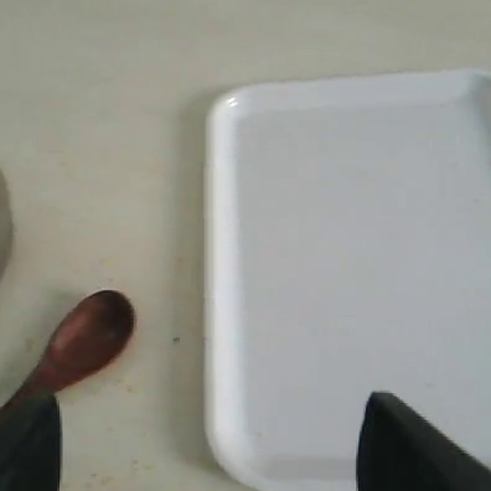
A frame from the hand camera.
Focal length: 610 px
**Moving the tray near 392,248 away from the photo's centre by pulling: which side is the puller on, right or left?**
Right

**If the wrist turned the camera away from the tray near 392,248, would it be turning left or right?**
Left

